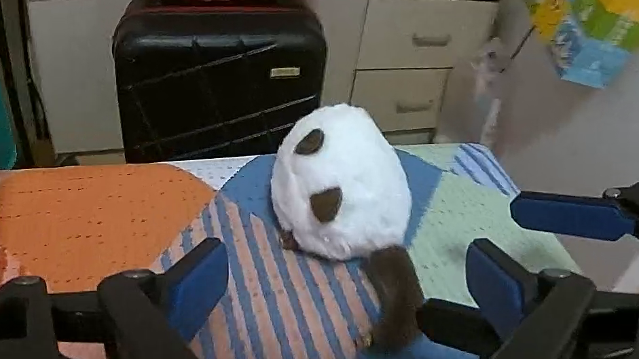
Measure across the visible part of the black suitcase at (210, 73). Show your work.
True size ≈ 34.1 cm
Edge pixels: (116, 80), (324, 65)
Apparent size = √((324 − 116)² + (80 − 65)²) = 209 px
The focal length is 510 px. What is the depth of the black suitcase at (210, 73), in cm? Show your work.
Depth = focal length × true size / apparent size = 510 × 34.1 / 209 = 83.2 cm
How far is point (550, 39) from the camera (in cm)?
83.0
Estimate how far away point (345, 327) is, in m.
0.244
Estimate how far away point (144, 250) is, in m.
0.261
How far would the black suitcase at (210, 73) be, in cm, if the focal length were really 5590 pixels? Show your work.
Depth = focal length × true size / apparent size = 5590 × 34.1 / 209 = 912.1 cm
